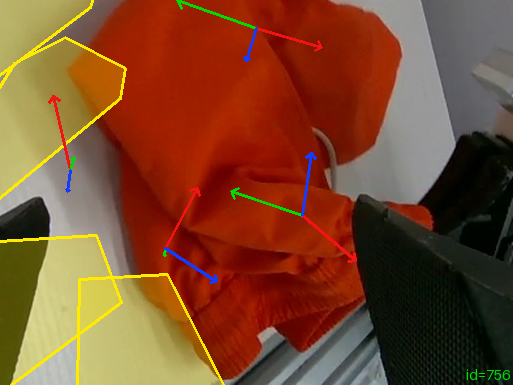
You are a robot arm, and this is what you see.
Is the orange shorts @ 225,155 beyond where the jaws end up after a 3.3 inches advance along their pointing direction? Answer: Yes
